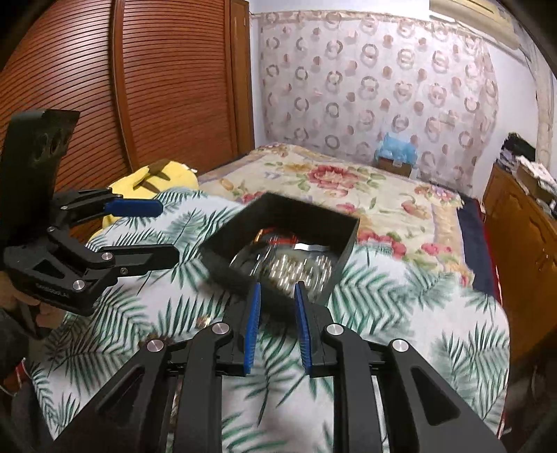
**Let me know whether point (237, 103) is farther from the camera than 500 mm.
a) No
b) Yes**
b) Yes

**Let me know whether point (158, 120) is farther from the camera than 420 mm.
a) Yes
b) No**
a) Yes

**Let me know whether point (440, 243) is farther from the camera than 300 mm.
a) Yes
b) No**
a) Yes

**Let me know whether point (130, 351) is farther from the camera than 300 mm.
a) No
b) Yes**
a) No

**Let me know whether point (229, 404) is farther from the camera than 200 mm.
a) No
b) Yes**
a) No

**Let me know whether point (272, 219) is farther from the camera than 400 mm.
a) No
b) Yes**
a) No

